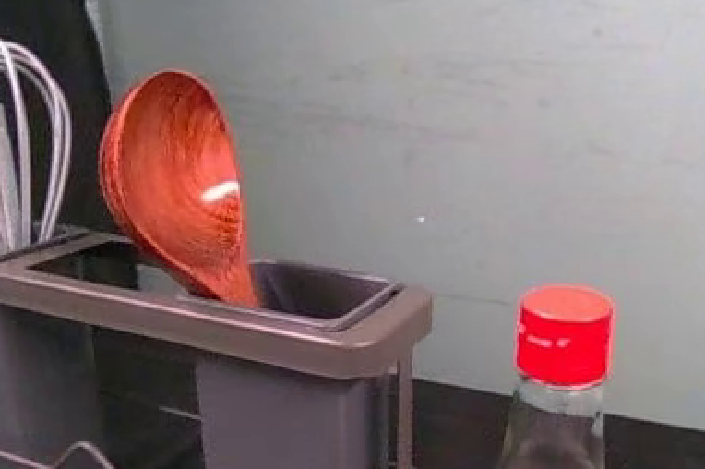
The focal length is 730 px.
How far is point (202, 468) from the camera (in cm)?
42.6
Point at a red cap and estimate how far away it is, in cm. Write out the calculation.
Position in the image: (565, 320)
Edge pixels: (517, 332), (609, 338)
Apparent size = sqrt((609 - 517)^2 + (338 - 332)^2) = 92 px
Physical size ≈ 2.7 cm
Distance from the camera = focal length * physical size / apparent size = 730 * 2.7 / 92 = 21.4 cm
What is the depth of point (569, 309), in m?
0.21
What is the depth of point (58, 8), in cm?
84.2
